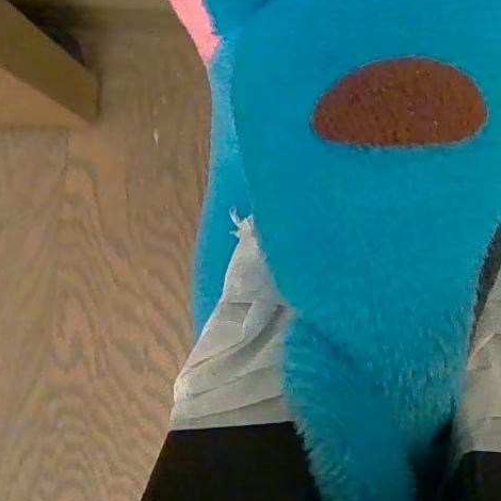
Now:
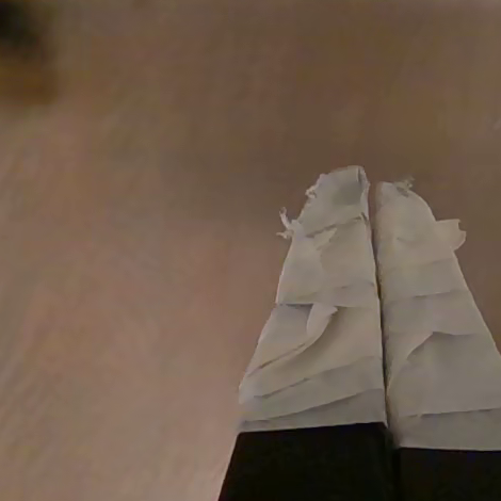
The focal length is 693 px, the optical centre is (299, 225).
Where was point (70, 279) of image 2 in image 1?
[107, 299]
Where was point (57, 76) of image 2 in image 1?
[105, 93]
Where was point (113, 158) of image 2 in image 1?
[157, 173]
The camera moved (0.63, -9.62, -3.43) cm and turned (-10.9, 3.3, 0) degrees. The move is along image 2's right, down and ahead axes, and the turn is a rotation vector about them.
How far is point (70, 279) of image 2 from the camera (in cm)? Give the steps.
Match in image 1: (107, 299)
Lens distortion: small
Without the rotation = (107, 299) rotated by (10.9, -3.3, 0) degrees = (64, 167)
Parallax in y = 167 − 279 = -112 px
Pixels from centre = 167 − 225 = -58 px
Depth = (focal length × move down − pixels from centre × move ahead) / parallax = (693 × (-9.62) − (-58) × (-3.43)) / (-112) = (-6666.66 − 198.94) / (-112) = -6865.6 / (-112) = 61.3 cm
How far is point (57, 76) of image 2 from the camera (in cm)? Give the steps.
Match in image 1: (105, 93)
Lens distortion: small
Without the rotation = (105, 93) rotated by (10.9, -3.3, 0) degrees = (48, -55)
Parallax in y = -55 − 76 = -131 px
Pixels from centre = -55 − 225 = -280 px
Depth = (focal length × move down − pixels from centre × move ahead) / parallax = (693 × (-9.62) − (-280) × (-3.43)) / (-131) = (-6666.66 − 960.4) / (-131) = -7627.06 / (-131) = 58.2 cm
